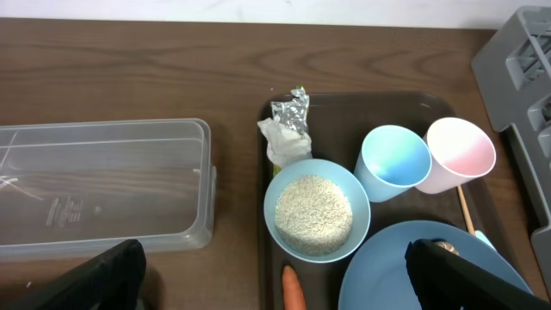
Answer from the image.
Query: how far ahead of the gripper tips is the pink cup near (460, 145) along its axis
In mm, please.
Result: 241 mm along the approach axis.
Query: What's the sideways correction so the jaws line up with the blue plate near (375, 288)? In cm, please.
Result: Close to 11.1 cm right.
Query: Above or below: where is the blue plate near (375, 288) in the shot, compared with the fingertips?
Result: The blue plate near (375, 288) appears below the fingertips in the shot.
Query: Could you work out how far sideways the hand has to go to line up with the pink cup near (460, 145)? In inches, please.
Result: 8.8 in right to line up with the pink cup near (460, 145).
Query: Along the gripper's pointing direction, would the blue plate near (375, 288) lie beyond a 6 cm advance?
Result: yes
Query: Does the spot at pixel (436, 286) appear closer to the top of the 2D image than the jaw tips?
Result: No.
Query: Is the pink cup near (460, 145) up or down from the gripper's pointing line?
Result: To aim directly at the pink cup near (460, 145), the end effector must shift, in its own frame, down.
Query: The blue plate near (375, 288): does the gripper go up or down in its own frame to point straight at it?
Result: In the gripper's own frame, the vertical direction toward the blue plate near (375, 288) is down.
